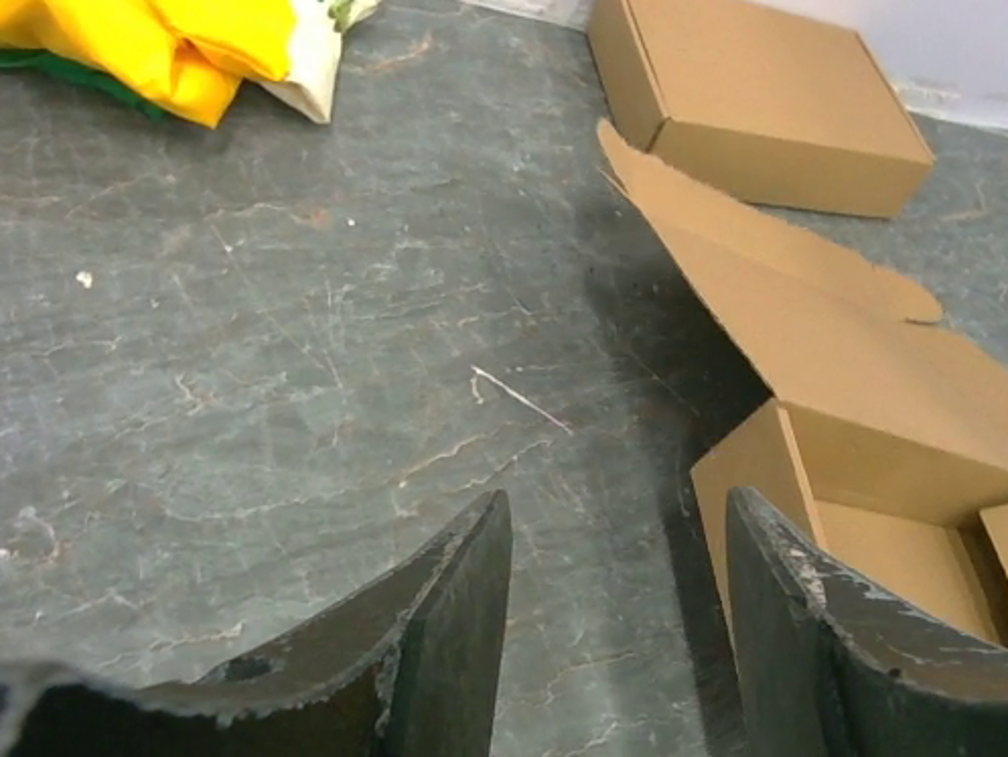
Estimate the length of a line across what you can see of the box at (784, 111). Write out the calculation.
Real size ≈ 29.2 cm
Endpoints: (595, 60), (930, 151)
Size in the image = sqrt((930 - 595)^2 + (151 - 60)^2) = 347 px
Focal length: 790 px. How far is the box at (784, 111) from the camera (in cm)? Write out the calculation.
Depth = focal length * real size / size in the image = 790 * 29.2 / 347 = 66.5 cm
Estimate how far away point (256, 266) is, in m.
0.440
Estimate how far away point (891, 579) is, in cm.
44.7
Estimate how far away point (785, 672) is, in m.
0.093
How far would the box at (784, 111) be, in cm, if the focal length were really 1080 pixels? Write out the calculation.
Depth = focal length * real size / size in the image = 1080 * 29.2 / 347 = 90.9 cm
